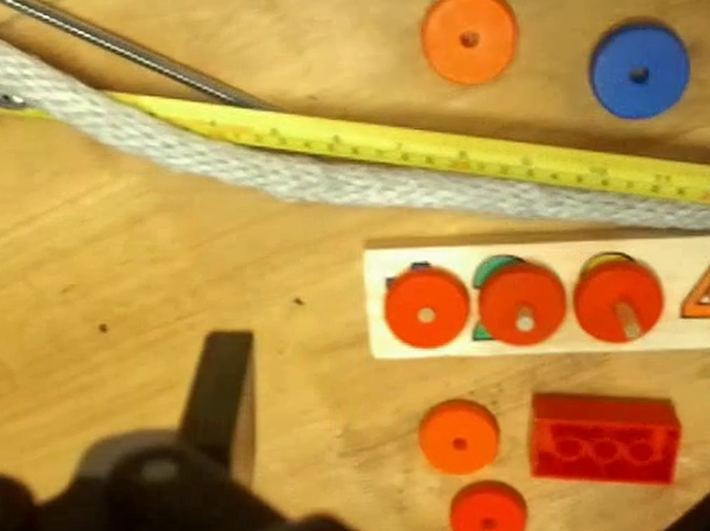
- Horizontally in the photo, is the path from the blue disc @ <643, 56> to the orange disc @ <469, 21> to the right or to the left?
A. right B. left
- B
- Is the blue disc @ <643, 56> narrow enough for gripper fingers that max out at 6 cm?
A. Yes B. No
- A
